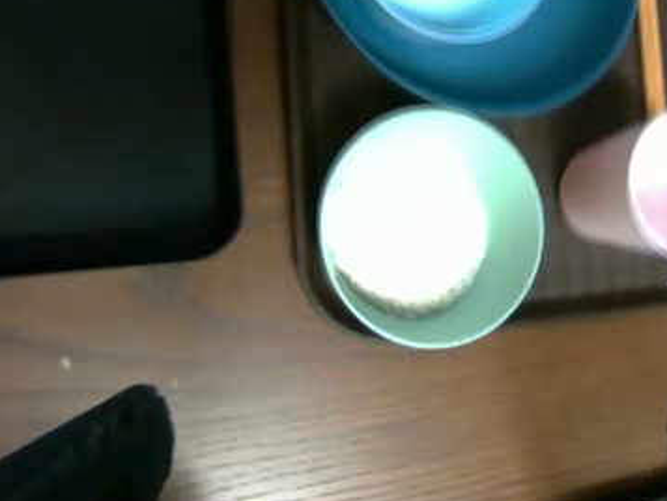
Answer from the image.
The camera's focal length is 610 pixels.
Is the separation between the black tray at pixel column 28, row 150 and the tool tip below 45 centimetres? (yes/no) Yes.
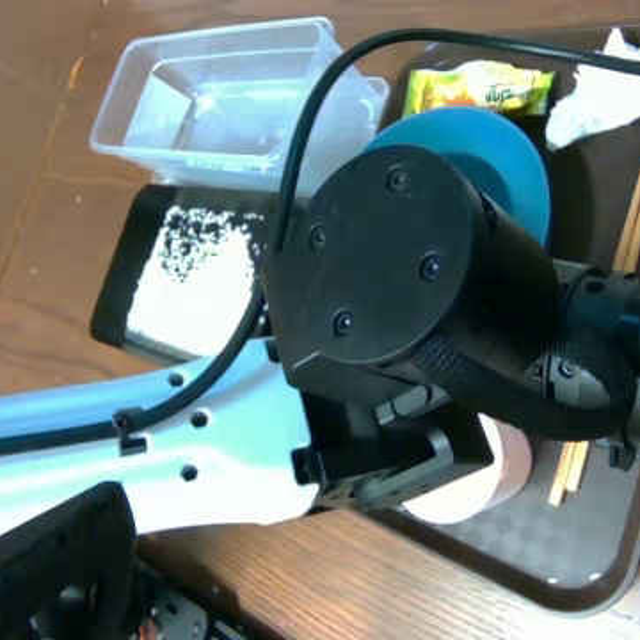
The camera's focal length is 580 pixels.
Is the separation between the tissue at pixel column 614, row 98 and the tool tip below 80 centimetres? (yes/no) Yes.
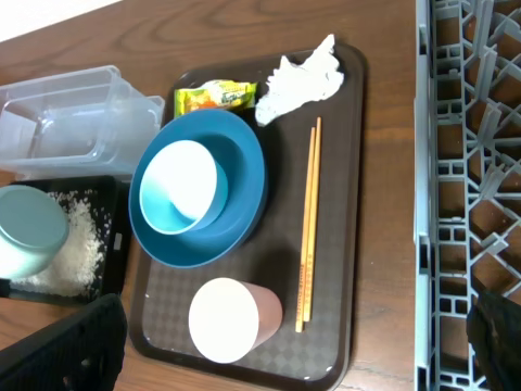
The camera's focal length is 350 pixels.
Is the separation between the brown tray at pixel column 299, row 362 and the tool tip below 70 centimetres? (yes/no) Yes.
